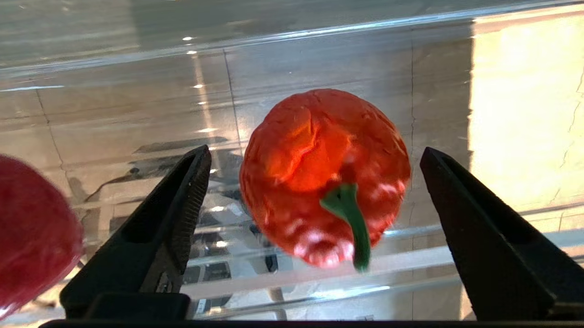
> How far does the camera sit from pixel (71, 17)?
It's 20.5 centimetres away.
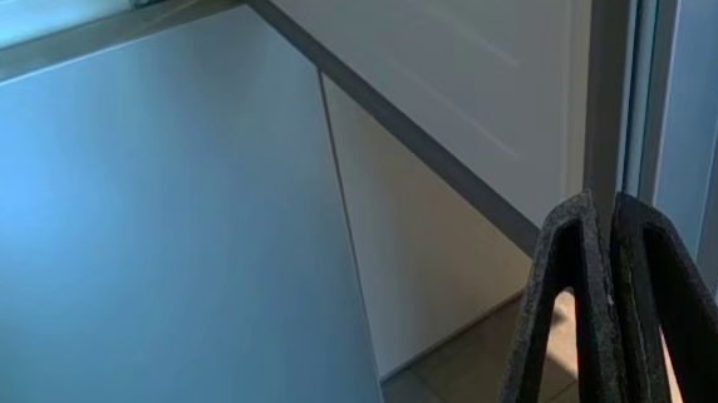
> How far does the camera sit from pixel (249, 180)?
It's 92.3 centimetres away.
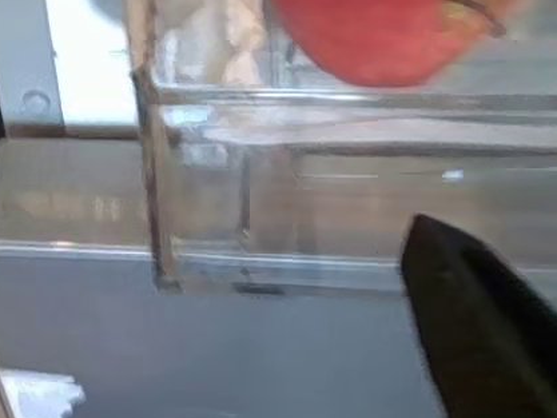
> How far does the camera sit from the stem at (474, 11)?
It's 36.0 centimetres away.
